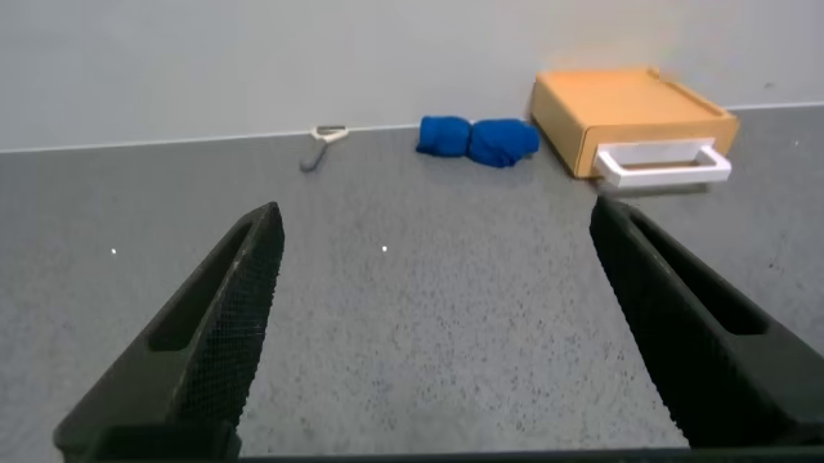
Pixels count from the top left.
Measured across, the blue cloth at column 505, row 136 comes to 9.6 cm.
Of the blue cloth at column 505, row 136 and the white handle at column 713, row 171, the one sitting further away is the blue cloth.
